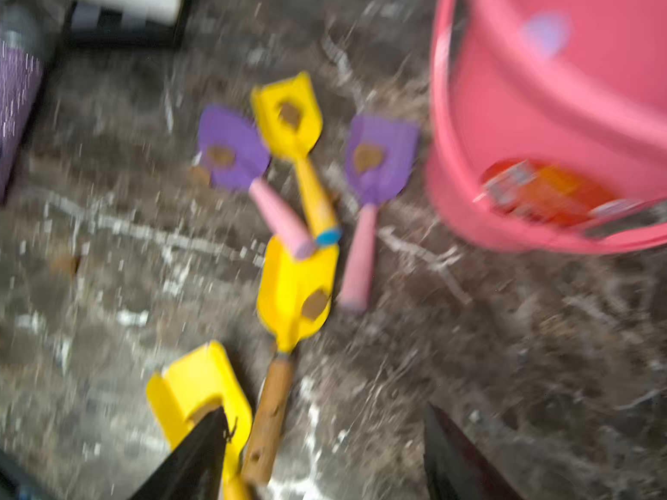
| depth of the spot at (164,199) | 31 centimeters |
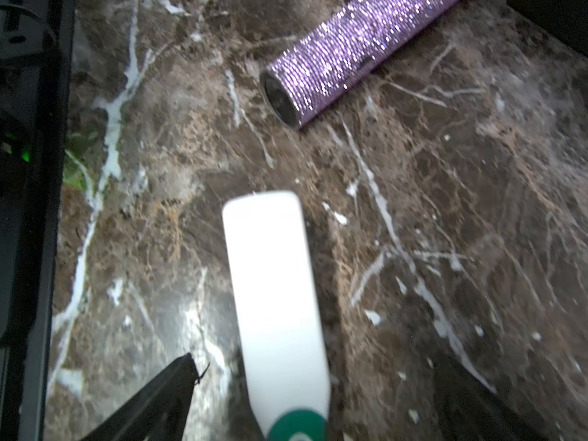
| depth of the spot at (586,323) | 12 centimeters |
